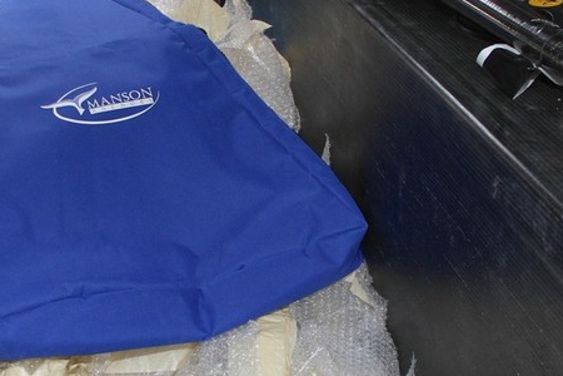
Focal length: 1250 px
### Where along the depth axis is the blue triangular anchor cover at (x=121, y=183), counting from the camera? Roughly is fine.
roughly 141 centimetres

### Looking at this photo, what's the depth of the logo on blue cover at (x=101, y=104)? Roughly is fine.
roughly 150 centimetres

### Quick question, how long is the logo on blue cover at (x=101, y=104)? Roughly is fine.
roughly 14 centimetres

